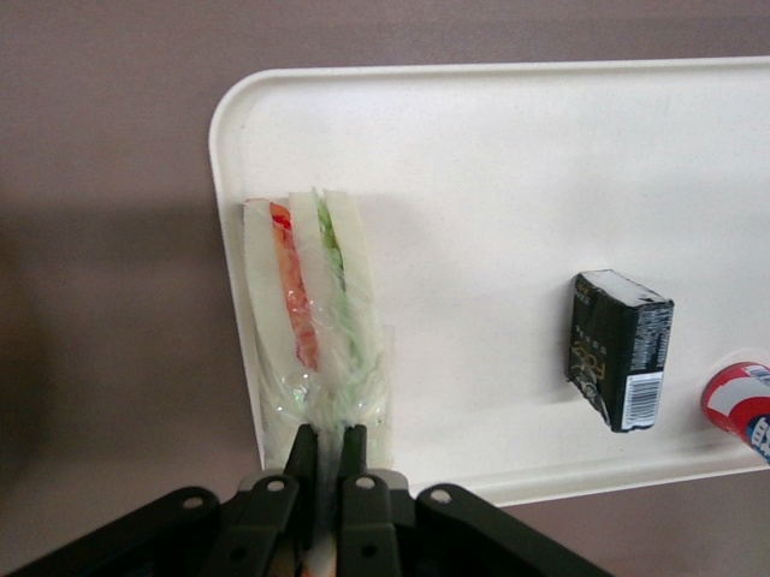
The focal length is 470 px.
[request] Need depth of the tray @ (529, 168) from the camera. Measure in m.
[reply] 0.247 m
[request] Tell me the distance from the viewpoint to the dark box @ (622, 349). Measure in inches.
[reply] 9.3 in
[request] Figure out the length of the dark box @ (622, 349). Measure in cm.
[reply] 8.0 cm
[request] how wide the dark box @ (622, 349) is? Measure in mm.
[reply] 54 mm
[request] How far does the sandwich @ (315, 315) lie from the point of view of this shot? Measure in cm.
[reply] 18.9 cm
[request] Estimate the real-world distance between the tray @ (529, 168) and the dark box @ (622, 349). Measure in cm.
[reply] 10.5 cm
